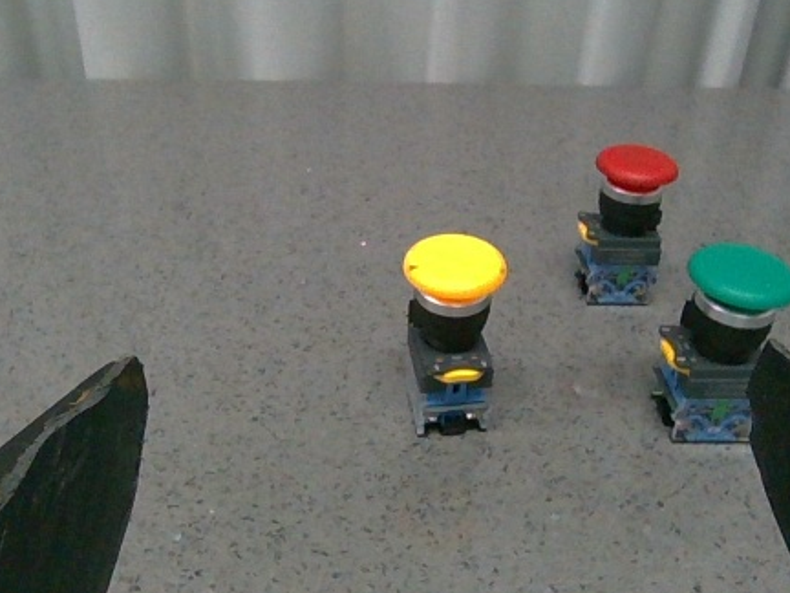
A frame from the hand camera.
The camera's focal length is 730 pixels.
Of right or left, which half of the picture lacks the green button at (x=726, y=341)? Answer: left
To get closer to the green button at (x=726, y=341), which way should the gripper slide sideways in the camera's view, left or right? Answer: right
